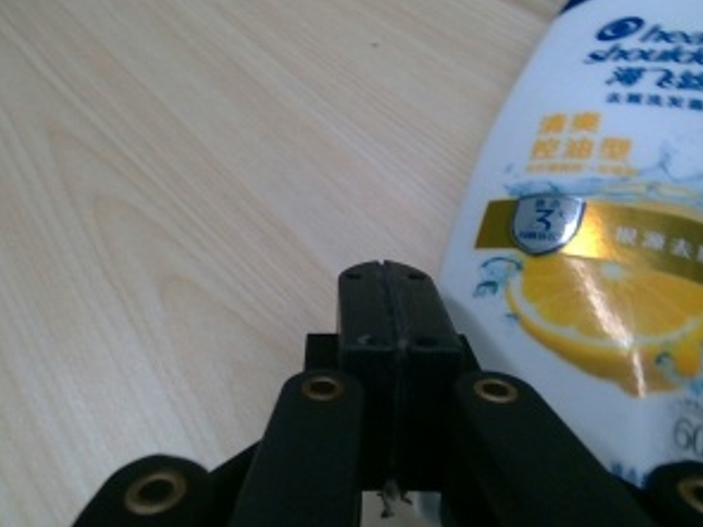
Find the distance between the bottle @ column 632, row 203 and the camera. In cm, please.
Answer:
approx. 10.9 centimetres
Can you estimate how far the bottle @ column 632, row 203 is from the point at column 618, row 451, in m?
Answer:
approx. 0.054 metres
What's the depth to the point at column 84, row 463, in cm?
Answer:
approx. 12.9 centimetres
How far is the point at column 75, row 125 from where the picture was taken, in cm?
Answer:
approx. 18.5 centimetres
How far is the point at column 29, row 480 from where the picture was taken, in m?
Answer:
approx. 0.128 metres
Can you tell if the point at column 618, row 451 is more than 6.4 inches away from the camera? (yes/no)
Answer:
no
